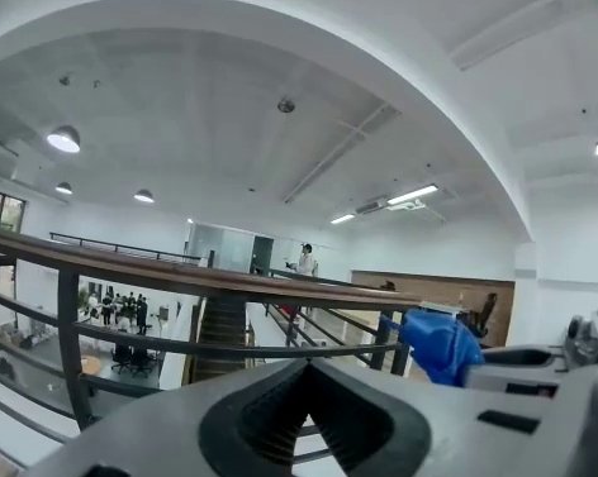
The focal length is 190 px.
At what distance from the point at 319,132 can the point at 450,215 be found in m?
3.622

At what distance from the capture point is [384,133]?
9.457ft

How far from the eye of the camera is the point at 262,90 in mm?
2618

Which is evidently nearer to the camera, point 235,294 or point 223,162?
point 235,294

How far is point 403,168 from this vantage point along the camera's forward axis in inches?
142.43

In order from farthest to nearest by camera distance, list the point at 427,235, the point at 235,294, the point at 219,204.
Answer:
1. the point at 219,204
2. the point at 427,235
3. the point at 235,294

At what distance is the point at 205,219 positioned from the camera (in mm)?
6120

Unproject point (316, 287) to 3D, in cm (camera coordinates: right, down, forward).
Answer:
(5.7, 16.6, 62.4)

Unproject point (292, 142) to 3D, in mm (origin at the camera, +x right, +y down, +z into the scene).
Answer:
(-150, -2007, 3823)

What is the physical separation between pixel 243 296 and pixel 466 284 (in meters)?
4.757

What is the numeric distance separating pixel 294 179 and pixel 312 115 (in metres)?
2.417

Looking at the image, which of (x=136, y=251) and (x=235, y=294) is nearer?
(x=235, y=294)

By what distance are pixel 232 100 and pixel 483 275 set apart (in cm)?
576.3

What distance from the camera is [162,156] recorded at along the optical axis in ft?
15.303

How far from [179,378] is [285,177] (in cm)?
533.6

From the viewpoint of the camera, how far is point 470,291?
312.9 cm

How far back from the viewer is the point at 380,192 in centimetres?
484.1

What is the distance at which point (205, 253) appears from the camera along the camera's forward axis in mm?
7516

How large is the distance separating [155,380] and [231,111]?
22.680 feet

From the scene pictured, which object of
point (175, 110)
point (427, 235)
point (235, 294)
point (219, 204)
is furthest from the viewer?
point (219, 204)

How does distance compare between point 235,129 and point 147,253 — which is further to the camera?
point 147,253

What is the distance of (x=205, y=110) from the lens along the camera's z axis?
3.099 meters

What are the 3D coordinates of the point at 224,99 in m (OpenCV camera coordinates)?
(-1.247, -2.389, 2.827)
